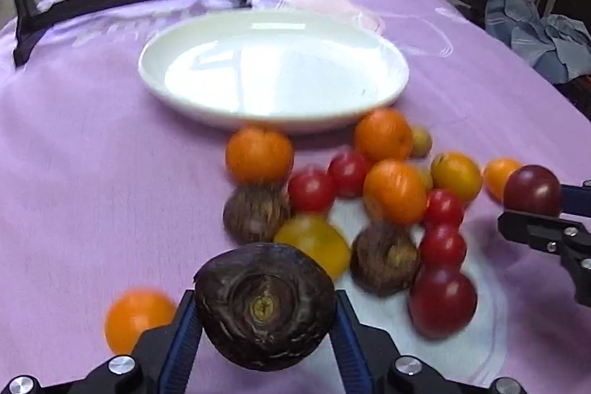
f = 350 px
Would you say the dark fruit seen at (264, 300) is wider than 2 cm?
Yes.
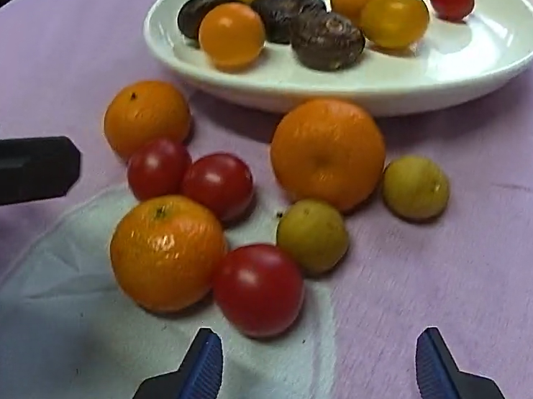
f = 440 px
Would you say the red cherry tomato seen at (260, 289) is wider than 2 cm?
Yes.
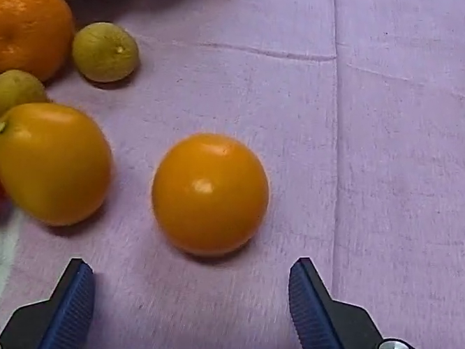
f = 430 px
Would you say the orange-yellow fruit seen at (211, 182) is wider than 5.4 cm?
No.
